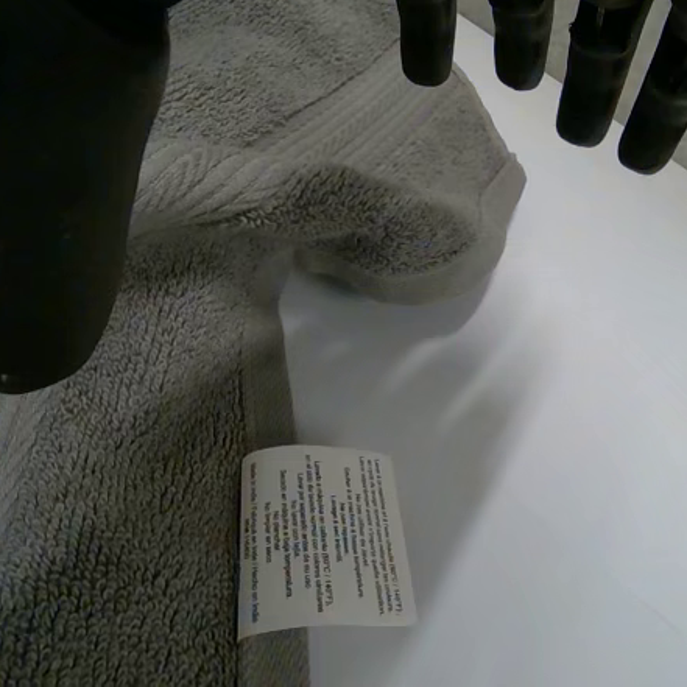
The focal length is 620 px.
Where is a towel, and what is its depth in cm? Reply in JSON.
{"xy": [72, 507], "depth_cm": 13.7}
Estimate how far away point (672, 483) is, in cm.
24.7
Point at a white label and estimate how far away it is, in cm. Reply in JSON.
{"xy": [301, 496], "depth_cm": 16.1}
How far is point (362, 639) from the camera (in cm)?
15.2
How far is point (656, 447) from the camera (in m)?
0.259
